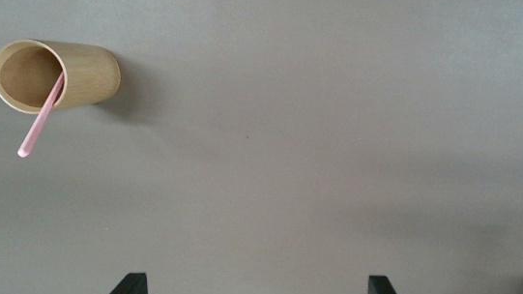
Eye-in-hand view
Prompt: With pixel x increasing to the right, is the tan cup's x-coordinate minus the image centre's x negative or positive?
Response: Negative

Prompt: Would the tan cup be in the half of this photo touching the neighbouring image if the neighbour went on the left?
Response: Yes

